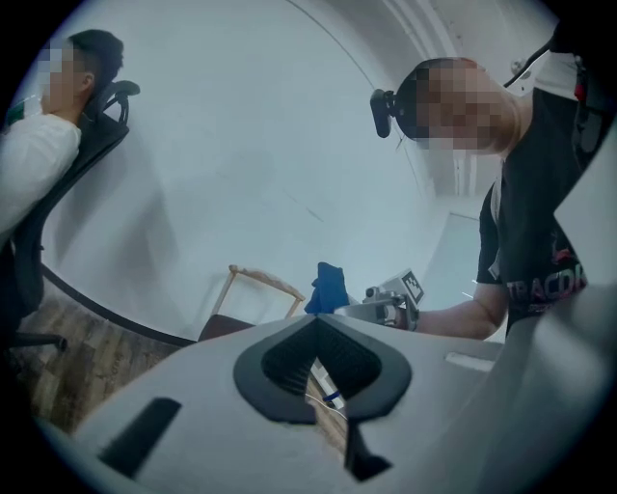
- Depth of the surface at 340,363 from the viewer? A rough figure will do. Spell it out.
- Eight centimetres.
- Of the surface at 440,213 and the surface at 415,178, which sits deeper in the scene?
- The surface at 440,213.
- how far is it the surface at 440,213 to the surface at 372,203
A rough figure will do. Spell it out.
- One hundred sixty centimetres.
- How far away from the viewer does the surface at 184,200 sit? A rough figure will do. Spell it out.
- Forty-seven centimetres.
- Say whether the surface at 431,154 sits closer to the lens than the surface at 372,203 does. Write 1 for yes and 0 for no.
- 0
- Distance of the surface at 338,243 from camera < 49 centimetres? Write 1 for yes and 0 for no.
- 0
